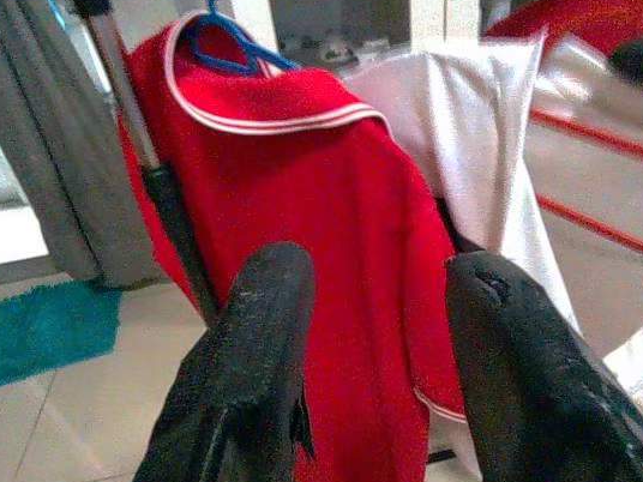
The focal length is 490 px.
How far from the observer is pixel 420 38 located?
0.836 m

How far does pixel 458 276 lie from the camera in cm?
8.7

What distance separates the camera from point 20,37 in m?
0.963

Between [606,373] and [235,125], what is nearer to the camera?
[606,373]

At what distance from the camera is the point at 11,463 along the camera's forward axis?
0.956 meters

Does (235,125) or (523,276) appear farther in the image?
(235,125)

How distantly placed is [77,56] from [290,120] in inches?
35.96

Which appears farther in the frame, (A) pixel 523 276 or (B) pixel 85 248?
(B) pixel 85 248

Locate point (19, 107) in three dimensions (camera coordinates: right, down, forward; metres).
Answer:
(-0.637, -0.283, 1.042)

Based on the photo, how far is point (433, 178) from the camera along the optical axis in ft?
1.105

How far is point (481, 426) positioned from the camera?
7.9 cm

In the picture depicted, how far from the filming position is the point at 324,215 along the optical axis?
372mm

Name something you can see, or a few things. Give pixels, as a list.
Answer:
- red shirt (311, 220)
- blue hanger (232, 44)

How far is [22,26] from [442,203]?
98.5 cm

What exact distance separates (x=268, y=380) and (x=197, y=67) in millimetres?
367

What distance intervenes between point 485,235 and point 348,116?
12.6 centimetres

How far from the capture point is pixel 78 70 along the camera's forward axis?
3.424 feet

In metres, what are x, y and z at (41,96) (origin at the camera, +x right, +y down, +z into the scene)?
(-0.588, -0.304, 1.033)
